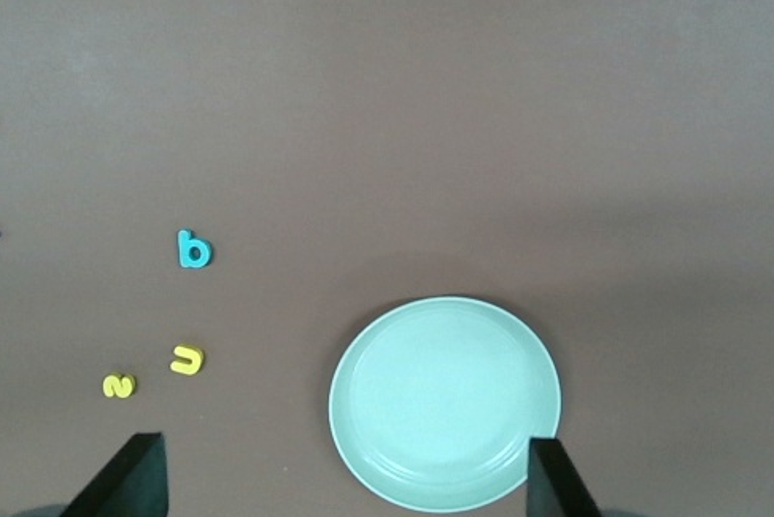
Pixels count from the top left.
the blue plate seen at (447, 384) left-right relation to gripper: Right
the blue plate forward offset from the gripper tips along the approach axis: 36.8 cm
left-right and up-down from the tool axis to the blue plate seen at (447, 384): 6.2 cm right / 12.3 cm down
